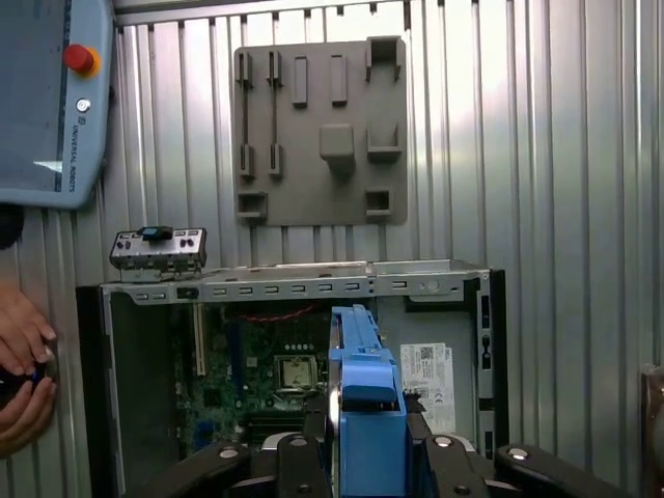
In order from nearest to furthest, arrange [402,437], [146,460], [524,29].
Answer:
1. [402,437]
2. [146,460]
3. [524,29]

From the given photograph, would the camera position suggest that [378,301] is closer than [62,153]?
Yes

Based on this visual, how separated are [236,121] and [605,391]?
55.1 cm

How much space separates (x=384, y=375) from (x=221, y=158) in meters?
0.438

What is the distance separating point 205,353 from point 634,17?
0.637 meters

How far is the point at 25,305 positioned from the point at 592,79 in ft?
2.457

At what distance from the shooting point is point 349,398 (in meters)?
0.135

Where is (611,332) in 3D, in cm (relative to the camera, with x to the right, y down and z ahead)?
(33.3, 9.3, 48.2)

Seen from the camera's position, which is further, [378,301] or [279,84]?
[279,84]

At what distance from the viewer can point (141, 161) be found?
1.709 ft

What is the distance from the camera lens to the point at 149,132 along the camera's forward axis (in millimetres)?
518

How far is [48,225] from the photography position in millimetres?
534

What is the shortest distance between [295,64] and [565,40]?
12.51 inches

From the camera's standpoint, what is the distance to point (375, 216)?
49.3 cm

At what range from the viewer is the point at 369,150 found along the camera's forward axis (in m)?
0.453

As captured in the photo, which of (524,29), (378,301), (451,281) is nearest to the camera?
(451,281)

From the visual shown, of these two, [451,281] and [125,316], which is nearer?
[451,281]

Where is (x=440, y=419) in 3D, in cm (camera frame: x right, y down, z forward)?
(9.2, 14.0, 34.6)

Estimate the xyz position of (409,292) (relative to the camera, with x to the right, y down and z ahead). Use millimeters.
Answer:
(62, 30, 328)

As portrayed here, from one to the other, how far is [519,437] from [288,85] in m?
0.512

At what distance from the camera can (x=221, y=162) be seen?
51.3cm

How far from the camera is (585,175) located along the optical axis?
478 millimetres

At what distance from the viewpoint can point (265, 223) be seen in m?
0.503
